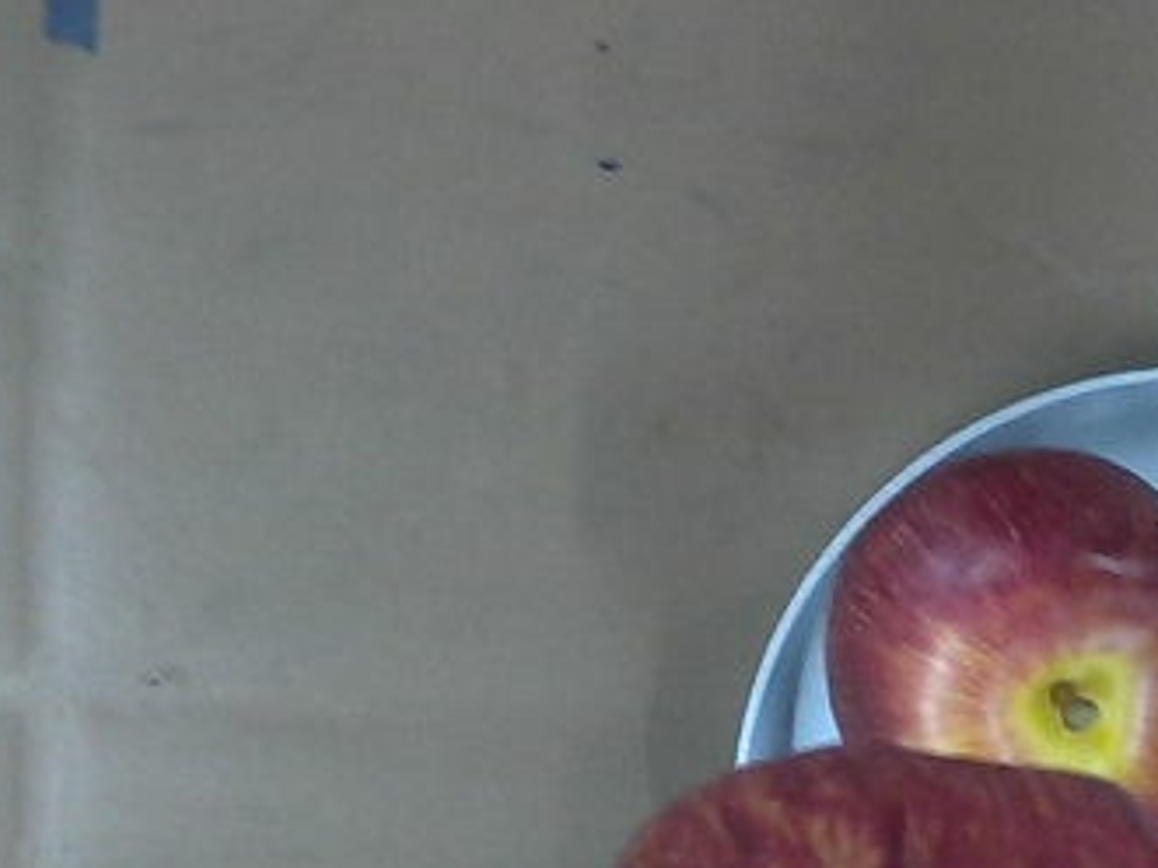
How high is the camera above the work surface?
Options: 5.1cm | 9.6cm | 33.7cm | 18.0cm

33.7cm

